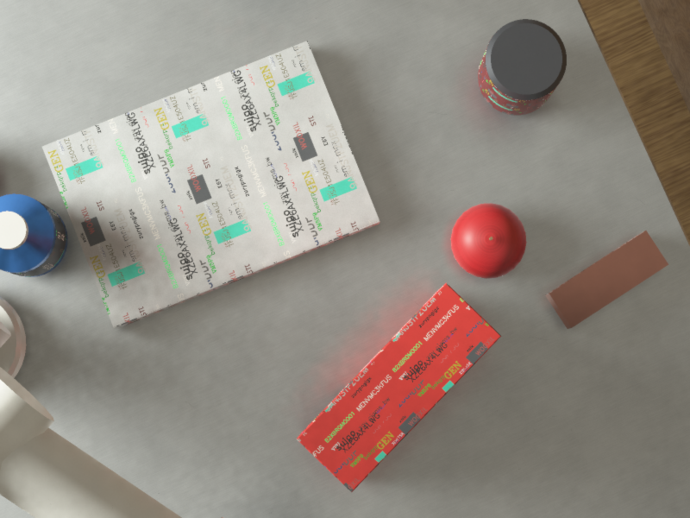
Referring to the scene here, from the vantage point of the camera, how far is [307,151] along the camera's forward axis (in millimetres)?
2034

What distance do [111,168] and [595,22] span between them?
1060 mm

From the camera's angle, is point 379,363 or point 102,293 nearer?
point 379,363

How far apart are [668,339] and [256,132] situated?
1.290ft

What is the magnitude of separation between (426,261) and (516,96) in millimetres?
188

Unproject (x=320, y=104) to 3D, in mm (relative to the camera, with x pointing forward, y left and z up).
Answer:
(2036, 21, 130)

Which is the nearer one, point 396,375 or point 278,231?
point 396,375

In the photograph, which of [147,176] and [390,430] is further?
[147,176]

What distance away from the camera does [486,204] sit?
6.642ft

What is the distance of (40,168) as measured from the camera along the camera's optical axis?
81.24 inches

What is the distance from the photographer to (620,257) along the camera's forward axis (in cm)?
201.9

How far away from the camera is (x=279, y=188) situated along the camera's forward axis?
2032mm

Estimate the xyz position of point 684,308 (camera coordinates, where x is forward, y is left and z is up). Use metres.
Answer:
(2.057, -0.290, -0.042)

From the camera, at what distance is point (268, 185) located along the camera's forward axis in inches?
80.02

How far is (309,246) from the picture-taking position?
2.03 m

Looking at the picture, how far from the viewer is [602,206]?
2.06 meters

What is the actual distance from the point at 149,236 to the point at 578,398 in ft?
1.28
